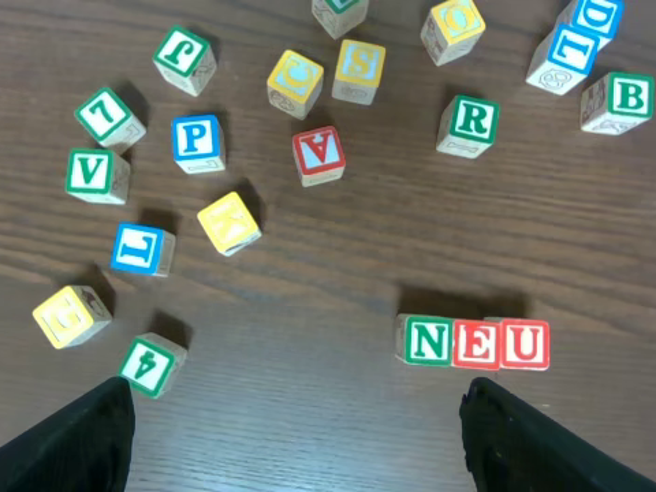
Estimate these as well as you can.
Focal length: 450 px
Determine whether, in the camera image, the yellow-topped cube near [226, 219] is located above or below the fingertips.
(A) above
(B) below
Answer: A
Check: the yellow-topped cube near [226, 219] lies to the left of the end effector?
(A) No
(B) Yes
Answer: B
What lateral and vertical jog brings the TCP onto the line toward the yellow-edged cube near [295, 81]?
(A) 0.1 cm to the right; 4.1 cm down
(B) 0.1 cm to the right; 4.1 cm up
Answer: B
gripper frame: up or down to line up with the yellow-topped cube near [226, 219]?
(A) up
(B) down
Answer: B
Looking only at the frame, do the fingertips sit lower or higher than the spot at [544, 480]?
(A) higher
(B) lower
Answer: A
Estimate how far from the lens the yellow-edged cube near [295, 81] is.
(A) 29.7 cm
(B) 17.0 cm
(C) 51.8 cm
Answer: A
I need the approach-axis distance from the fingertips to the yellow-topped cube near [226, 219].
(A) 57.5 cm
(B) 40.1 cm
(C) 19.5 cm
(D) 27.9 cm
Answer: C
